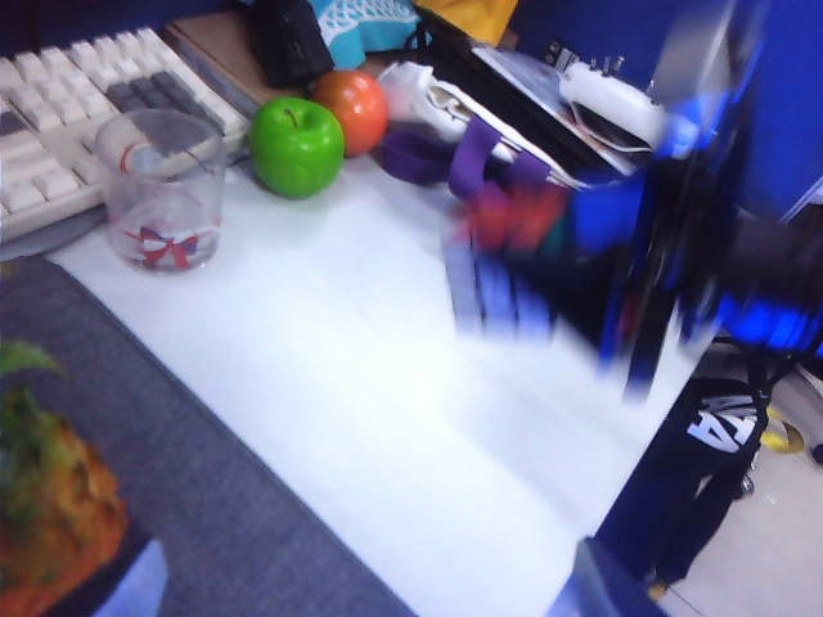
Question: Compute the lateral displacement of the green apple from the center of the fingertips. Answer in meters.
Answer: Around 0.096 m left.

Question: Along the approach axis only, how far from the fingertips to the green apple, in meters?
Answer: 0.414 m.

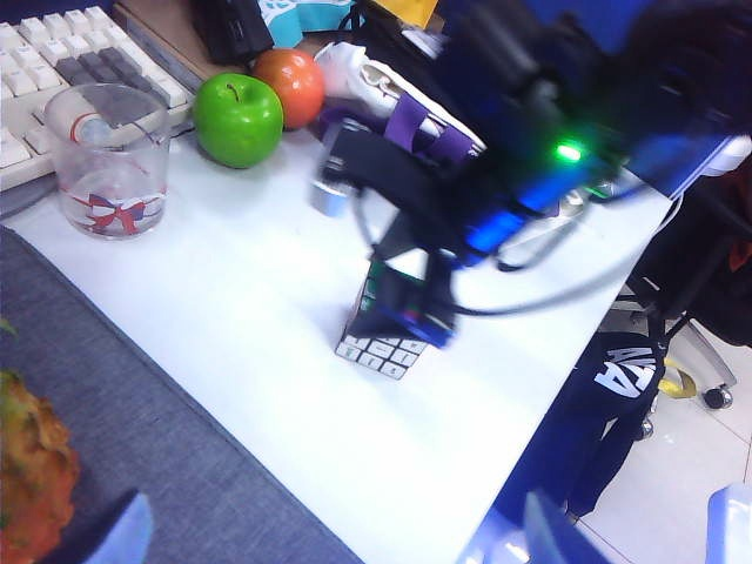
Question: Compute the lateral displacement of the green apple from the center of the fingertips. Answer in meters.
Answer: Around 0.122 m left.

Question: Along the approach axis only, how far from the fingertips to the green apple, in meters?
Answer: 0.409 m.

